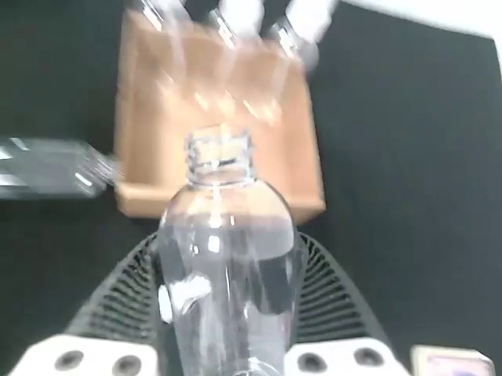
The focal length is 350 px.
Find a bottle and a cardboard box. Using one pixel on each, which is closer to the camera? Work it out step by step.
Bottle: at (39, 168), depth ~ 26.4 cm
Cardboard box: at (158, 113), depth ~ 30.9 cm
Compare the depths: 26.4 < 30.9
Closer: bottle
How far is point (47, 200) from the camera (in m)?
0.26
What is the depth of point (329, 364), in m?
0.08
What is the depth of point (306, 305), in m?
0.10
